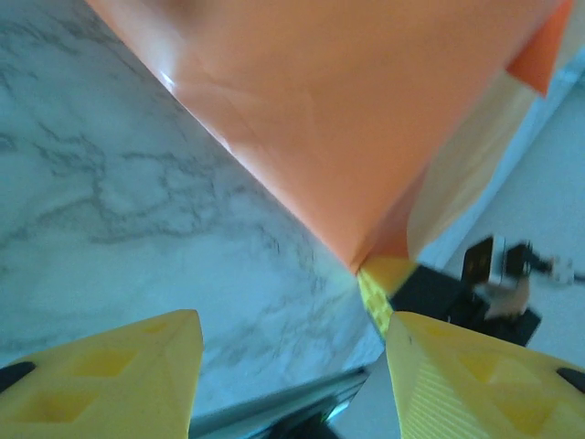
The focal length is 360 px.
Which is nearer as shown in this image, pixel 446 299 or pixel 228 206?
pixel 228 206

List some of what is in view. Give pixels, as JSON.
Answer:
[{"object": "paper", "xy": [347, 120]}]

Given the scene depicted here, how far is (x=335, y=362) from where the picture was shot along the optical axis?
0.388 metres

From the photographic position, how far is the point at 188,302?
131mm

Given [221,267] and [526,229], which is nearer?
[221,267]

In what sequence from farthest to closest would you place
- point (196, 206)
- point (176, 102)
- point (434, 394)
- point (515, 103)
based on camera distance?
1. point (515, 103)
2. point (196, 206)
3. point (176, 102)
4. point (434, 394)

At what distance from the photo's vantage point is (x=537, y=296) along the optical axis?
63.1 cm

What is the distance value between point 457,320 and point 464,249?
20.14 inches

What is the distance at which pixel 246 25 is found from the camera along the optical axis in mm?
79

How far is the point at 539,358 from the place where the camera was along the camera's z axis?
6.7 centimetres

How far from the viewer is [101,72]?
7.0 cm

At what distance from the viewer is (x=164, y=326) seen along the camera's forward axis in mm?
80

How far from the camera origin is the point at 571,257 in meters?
0.630

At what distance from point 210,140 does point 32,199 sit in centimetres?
4.4

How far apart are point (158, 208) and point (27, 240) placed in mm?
31

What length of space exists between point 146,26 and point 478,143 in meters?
0.342

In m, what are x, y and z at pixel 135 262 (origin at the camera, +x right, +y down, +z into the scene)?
(-0.044, 0.013, 0.102)

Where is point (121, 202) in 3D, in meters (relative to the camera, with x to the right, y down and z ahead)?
(-0.042, -0.004, 0.088)
